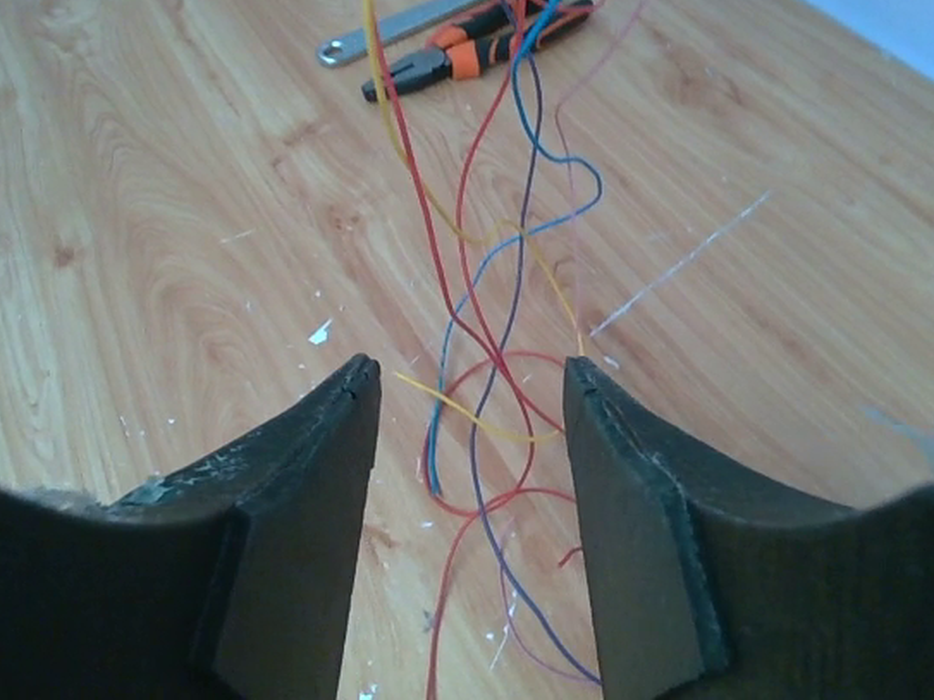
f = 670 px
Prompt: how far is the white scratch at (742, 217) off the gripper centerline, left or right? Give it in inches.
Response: right by 7 inches

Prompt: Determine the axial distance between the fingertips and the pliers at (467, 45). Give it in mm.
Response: 369 millimetres

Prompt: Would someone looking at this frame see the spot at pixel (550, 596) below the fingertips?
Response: yes

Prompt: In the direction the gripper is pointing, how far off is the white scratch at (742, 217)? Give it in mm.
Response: 221 millimetres

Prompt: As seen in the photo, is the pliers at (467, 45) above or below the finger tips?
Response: above

